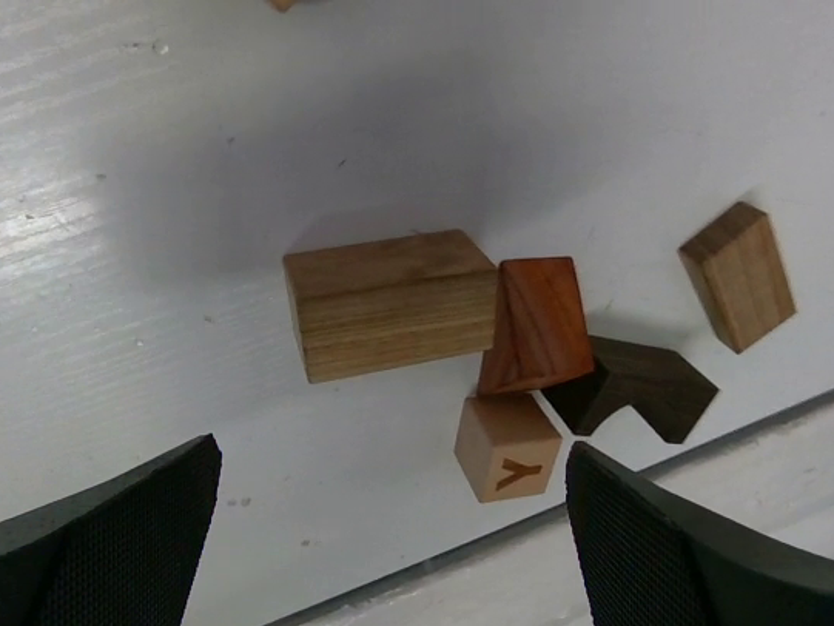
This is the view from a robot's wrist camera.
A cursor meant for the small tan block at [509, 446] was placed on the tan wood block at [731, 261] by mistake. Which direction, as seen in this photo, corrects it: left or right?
left

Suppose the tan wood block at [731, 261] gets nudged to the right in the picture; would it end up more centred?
no

